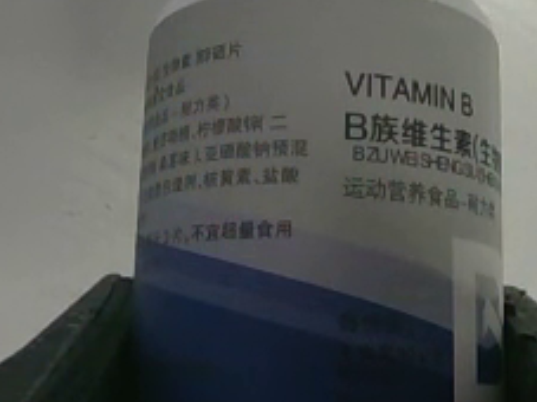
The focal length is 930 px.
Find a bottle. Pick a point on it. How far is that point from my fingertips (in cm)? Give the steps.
Where the fingertips would meet: pixel (314, 296), depth ≈ 14.9 cm
Bottle: pixel (322, 225), depth ≈ 10.5 cm
Ahead = object depth - fingertip depth = 10.5 - 14.9 = -4.4 cm
Right of the fingertips ≈ 0.2 cm
Down from the fingertips ≈ -1.3 cm
Straight-line distance = √(ahead² + right² + down²) = √((-4.4)² + 0.2² + (-1.3)²) = 4.6 cm
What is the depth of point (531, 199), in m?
0.209
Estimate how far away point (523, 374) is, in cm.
10.9
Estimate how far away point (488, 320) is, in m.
0.113
